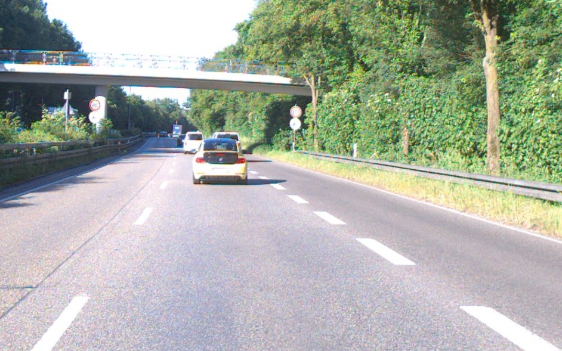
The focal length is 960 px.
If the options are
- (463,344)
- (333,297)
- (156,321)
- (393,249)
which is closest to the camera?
(463,344)

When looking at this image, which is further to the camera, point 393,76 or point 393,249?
point 393,76

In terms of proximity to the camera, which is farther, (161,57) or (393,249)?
(161,57)

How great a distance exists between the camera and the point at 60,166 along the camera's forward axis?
132 ft

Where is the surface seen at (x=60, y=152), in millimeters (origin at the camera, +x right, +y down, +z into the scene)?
(-9016, -881, 39141)

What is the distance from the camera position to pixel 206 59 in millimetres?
74449

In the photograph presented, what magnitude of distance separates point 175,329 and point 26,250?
5951 mm

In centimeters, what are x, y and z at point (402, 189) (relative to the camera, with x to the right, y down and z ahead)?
(361, 38, 2892)

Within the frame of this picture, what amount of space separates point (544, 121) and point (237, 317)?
19322 mm

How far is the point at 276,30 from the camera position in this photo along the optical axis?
63.6m

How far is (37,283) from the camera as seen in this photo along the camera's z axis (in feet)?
33.7

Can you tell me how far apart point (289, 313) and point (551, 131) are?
18.7 m

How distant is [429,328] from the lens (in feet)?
26.8

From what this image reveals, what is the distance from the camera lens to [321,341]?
25.1ft

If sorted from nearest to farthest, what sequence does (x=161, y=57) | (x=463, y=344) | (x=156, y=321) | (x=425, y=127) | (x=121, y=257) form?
(x=463, y=344)
(x=156, y=321)
(x=121, y=257)
(x=425, y=127)
(x=161, y=57)

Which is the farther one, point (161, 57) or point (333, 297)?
point (161, 57)

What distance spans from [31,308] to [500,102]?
22254mm

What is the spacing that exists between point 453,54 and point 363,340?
2930 cm

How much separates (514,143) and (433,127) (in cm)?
921

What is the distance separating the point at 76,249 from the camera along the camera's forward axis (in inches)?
529

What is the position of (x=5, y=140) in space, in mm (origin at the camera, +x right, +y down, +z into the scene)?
(-8901, -1057, 30744)

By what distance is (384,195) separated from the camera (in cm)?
2782

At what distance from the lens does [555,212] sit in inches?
661
